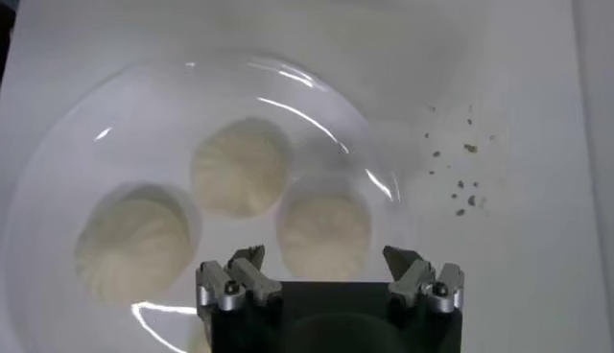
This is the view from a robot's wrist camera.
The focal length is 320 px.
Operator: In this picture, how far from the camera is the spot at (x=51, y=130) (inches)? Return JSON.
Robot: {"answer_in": 9.9}
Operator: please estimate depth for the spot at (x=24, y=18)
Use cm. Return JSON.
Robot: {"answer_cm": 28.9}
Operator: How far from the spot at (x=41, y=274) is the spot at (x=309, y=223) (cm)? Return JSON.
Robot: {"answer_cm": 21.5}
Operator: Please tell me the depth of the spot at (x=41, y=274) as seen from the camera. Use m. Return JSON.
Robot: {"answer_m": 0.243}
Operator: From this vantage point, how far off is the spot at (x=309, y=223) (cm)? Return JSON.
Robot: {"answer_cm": 29.2}
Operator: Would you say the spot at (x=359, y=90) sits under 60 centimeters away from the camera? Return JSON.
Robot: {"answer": true}
